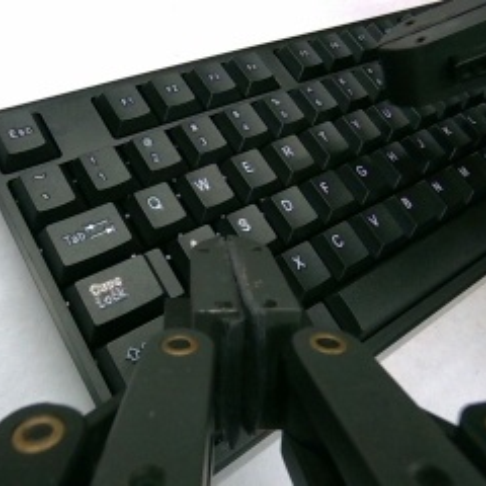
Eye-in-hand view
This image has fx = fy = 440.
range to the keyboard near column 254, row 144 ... 6.4 in
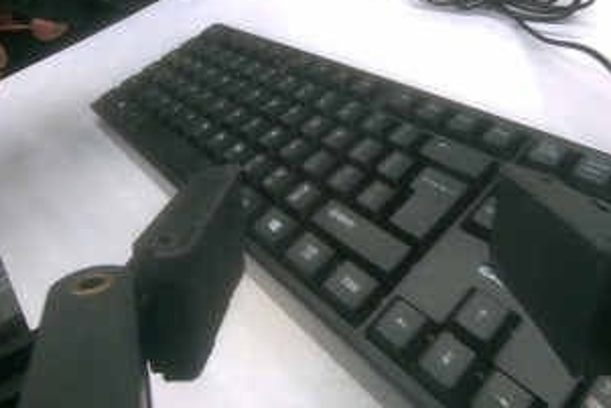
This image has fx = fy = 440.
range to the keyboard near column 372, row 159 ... 8.3 in
